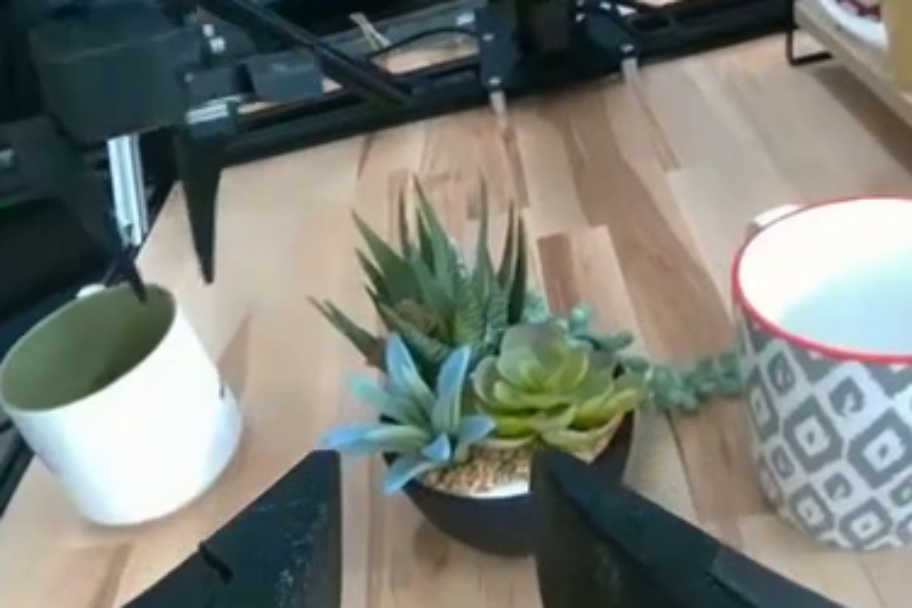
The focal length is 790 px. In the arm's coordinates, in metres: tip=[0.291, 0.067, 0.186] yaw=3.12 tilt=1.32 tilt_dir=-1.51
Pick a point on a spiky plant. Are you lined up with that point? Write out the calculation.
Spiky plant: pixel (446, 300)
Where the gripper would land if lowered straight down: below the picture
Error right in the picture ≈ -0.006 m
Error up in the picture ≈ 0.183 m
Picture right, in the arm's axes = (cos(yaw), sin(yaw)) = (cos(3.12), sin(3.12)) = (-1.000, 0.022)
Picture up, in the arm's axes = (-sin(yaw), cos(yaw)) = (-0.022, -1.000)
Move = error right × picture right + error up × picture up = -0.006 × (-1.000, 0.022) + 0.183 × (-0.022, -1.000) = (0.002, -0.183) m
Target = tip + move = (0.291, 0.067) + (0.002, -0.183) = (0.293, -0.116) m
Distance to move = √(0.002² + (-0.183)²) = 0.183 m
Lined up (within 0.02 m)? 0.183 ≥ 0.02, so no
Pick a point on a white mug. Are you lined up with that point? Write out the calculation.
White mug: pixel (113, 392)
Where the gripper would land if lowered straight down: below the picture
Error right in the picture ≈ -0.159 m
Error up in the picture ≈ 0.192 m
Picture right, in the arm's axes = (cos(yaw), sin(yaw)) = (cos(3.12), sin(3.12)) = (-1.000, 0.022)
Picture up, in the arm's axes = (-sin(yaw), cos(yaw)) = (-0.022, -1.000)
Move = error right × picture right + error up × picture up = -0.159 × (-1.000, 0.022) + 0.192 × (-0.022, -1.000) = (0.155, -0.195) m
Target = tip + move = (0.291, 0.067) + (0.155, -0.195) = (0.446, -0.128) m
Distance to move = √(0.155² + (-0.195)²) = 0.249 m
Lined up (within 0.02 m)? 0.249 ≥ 0.02, so no
